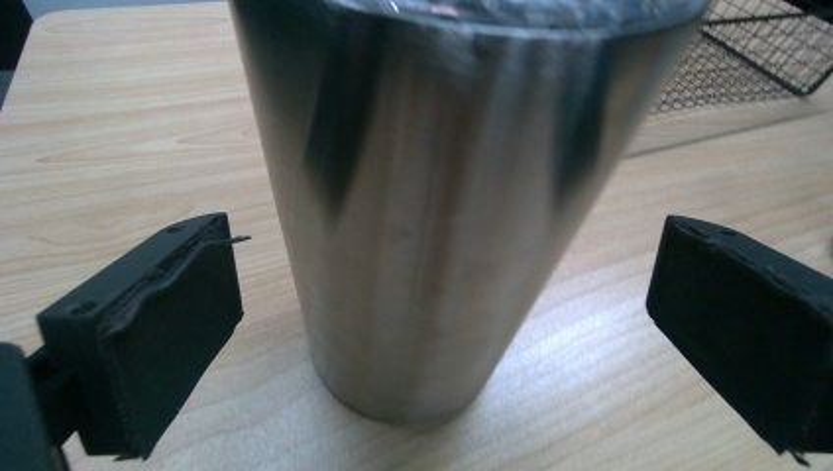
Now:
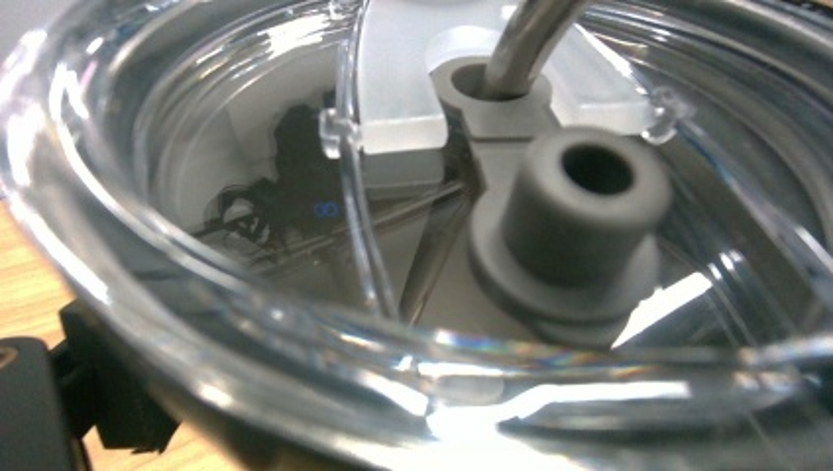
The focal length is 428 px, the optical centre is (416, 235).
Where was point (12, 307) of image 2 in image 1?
[122, 85]
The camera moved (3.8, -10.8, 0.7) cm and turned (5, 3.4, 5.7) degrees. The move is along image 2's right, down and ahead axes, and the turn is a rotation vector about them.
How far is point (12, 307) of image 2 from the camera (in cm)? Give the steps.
Same point in image 1: (122, 85)
Lens distortion: small
Corrected for the turn = (122, 85) rotated by (-5, -3.4, -5.7) degrees = (79, 152)
Disparity in y = 152 - 307 = -155 px
Pixels from centre = 152 - 235 = -83 px
Depth = (focal length × move down - pixels from centre × move ahead) / disparity = (428 × (-10.8) - (-83) × 0.7) / (-155) = (-4622.4 - (-58.1)) / (-155) = -4564.3 / (-155) = 29.4 cm
